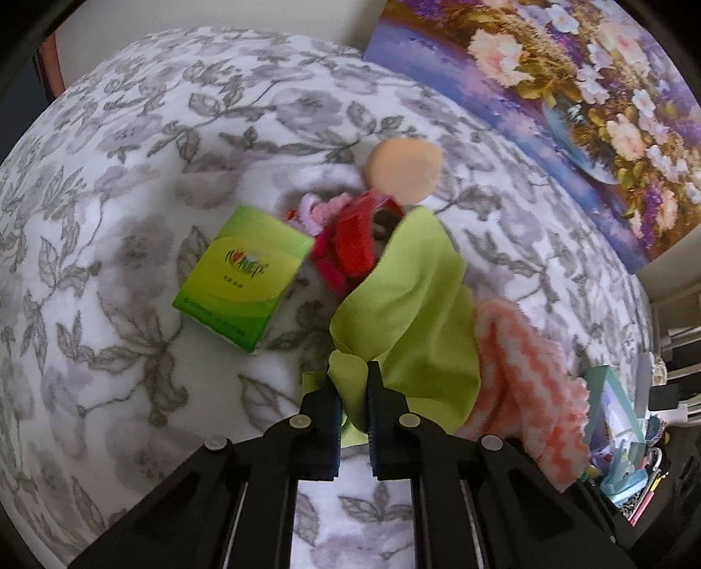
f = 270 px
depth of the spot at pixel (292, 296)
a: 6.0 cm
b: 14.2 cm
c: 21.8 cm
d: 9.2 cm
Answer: b
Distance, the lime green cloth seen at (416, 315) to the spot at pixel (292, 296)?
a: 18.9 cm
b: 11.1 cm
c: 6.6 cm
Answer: c
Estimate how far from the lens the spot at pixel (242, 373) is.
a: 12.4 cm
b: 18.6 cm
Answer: a
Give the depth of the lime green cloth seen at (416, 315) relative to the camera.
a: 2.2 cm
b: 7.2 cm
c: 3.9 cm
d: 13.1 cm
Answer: d
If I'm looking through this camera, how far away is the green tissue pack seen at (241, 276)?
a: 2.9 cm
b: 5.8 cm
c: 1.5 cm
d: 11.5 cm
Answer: d
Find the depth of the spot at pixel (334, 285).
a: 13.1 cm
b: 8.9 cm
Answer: a
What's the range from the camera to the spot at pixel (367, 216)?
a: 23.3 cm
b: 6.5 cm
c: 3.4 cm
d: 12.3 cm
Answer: d
